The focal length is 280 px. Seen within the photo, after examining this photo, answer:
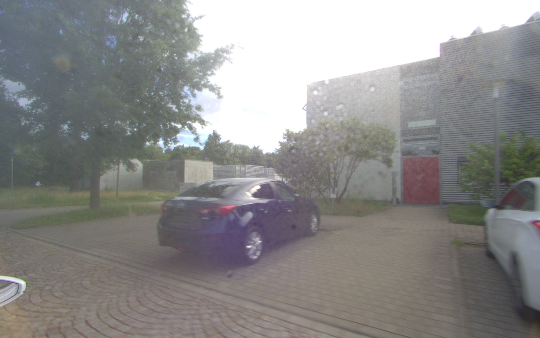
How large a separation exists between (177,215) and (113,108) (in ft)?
20.3

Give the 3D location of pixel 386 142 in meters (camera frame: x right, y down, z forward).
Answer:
(4.51, -1.20, 10.78)

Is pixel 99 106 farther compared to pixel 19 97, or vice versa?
pixel 19 97

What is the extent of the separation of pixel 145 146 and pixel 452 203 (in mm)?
15568

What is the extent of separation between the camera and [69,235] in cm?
725

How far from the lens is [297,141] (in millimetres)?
13089

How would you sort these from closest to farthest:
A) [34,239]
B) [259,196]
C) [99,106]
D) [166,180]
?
[259,196]
[34,239]
[99,106]
[166,180]

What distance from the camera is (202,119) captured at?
12790 millimetres

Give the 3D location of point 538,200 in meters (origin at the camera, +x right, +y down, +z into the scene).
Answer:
(3.00, 0.28, 3.09)

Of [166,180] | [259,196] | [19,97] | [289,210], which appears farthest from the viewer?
[166,180]

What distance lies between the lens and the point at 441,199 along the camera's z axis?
13272 mm

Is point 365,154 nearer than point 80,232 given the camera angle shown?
No

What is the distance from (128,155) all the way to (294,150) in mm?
7039

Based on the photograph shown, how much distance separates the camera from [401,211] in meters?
12.2

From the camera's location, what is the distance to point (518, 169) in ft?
29.9

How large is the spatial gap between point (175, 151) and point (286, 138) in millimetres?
69748

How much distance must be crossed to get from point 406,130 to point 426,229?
9.93m

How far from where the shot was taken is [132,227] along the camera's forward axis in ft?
28.0

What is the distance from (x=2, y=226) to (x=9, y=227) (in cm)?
85

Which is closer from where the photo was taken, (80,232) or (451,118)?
(80,232)

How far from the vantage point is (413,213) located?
11268 millimetres

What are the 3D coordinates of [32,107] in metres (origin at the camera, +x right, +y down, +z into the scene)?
(-9.38, -2.53, 10.87)

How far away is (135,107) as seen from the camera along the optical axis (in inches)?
400
